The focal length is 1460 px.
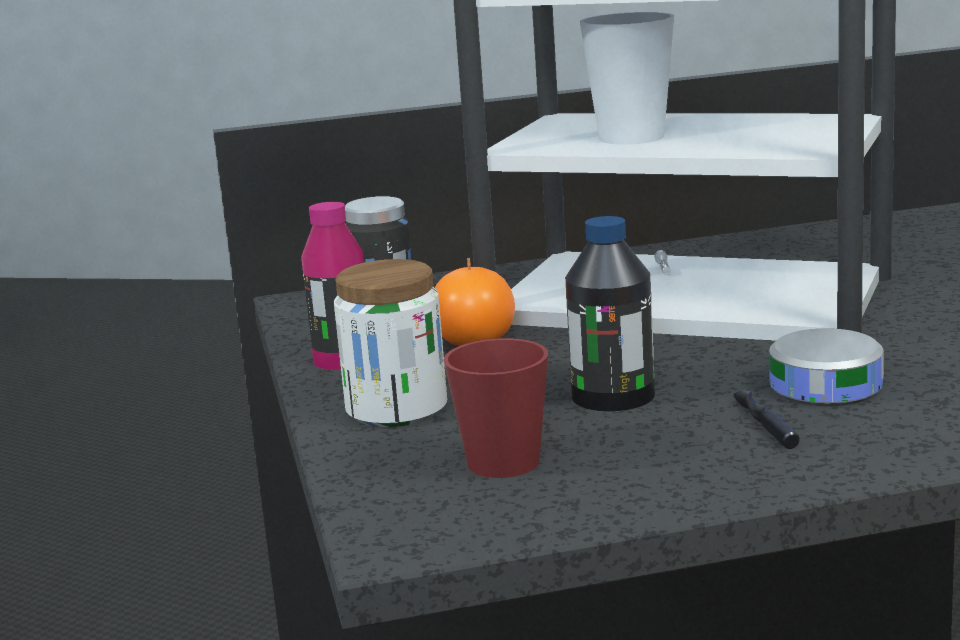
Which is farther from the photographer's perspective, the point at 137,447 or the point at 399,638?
the point at 137,447

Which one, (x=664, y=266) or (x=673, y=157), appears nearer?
(x=673, y=157)

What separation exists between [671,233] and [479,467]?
2.817 feet

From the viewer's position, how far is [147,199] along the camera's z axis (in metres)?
4.89

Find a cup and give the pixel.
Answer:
(629, 74)

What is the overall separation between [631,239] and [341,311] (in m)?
0.77

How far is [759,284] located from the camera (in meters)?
1.34

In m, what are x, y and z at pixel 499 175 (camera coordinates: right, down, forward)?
(0.023, -0.172, 1.744)

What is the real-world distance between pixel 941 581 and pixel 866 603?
4.54 inches

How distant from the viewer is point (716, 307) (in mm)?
1290

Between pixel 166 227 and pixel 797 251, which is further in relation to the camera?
pixel 166 227

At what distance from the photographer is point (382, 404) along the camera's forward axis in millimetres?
1106

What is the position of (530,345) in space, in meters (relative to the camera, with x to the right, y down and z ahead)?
(0.036, 0.018, 1.034)

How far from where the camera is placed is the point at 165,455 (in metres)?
3.50

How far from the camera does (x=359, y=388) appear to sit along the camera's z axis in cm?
111.0

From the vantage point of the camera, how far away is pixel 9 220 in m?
5.05

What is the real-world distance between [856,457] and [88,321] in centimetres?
386.2

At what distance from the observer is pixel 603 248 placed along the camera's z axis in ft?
3.59
